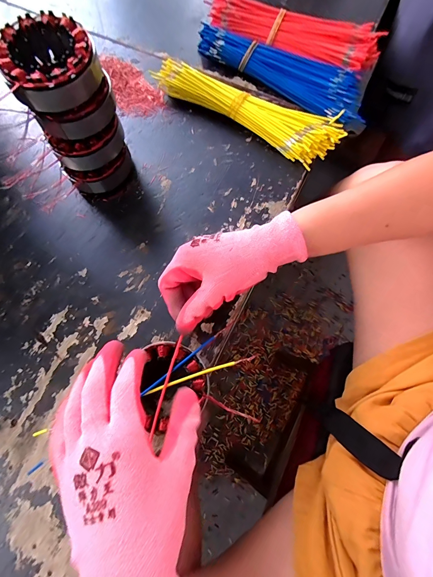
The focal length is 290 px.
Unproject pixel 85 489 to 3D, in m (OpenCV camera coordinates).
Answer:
(-0.078, 0.120, 0.168)

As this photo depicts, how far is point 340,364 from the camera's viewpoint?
19.75 inches

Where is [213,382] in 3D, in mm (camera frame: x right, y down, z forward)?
(-10, 276, 843)

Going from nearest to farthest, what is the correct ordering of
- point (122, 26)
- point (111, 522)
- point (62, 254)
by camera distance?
point (111, 522)
point (62, 254)
point (122, 26)

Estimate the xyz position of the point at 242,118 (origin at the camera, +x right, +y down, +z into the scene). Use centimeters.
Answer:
(3.5, -23.1, 40.6)

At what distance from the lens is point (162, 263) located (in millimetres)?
365

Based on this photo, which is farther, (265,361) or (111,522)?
(265,361)

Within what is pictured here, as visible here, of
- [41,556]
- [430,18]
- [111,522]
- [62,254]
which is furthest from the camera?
[430,18]

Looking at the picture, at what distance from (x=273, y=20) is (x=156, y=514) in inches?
23.93

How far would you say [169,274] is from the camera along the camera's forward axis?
0.276 m

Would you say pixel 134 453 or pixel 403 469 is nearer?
pixel 134 453

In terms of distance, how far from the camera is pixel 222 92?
411mm

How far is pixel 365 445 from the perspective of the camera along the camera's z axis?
31.7 centimetres

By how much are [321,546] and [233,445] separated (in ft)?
1.600

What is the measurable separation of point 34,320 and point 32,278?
0.182ft

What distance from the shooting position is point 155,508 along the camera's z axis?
0.164 meters

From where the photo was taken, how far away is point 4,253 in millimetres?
376

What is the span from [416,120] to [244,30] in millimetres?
329

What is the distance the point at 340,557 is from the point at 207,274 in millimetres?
345

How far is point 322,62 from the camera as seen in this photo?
0.433 metres

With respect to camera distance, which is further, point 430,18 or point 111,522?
point 430,18

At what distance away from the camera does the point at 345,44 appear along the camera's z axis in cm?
43.2

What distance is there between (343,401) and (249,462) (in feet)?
1.529
